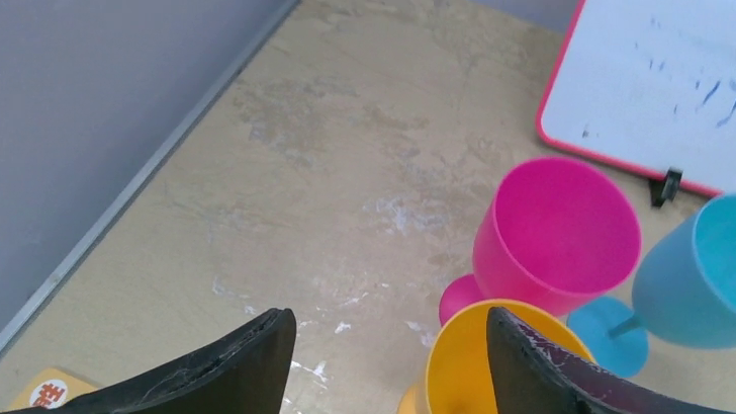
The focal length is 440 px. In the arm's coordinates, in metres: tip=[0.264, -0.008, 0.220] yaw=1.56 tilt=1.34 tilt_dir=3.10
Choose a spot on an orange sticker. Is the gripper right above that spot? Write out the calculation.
Orange sticker: at (46, 386)
Spot straight below the gripper: (366, 408)
Gap right in the picture ≈ -0.225 m
Gap up in the picture ≈ 0.010 m
Picture right, in the arm's axes = (cos(yaw), sin(yaw)) = (cos(1.56), sin(1.56)) = (0.011, 1.000)
Picture up, in the arm's axes = (-sin(yaw), cos(yaw)) = (-1.000, 0.011)
Move = gap right × picture right + gap up × picture up = -0.225 × (0.011, 1.000) + 0.010 × (-1.000, 0.011) = (-0.012, -0.225) m
Goal = tip + move = (0.264, -0.008) + (-0.012, -0.225) = (0.252, -0.233) m
Length of the move = √((-0.012)² + (-0.225)²) = 0.225 m
Lined up (within 0.02 m)? 0.225 ≥ 0.02, so no
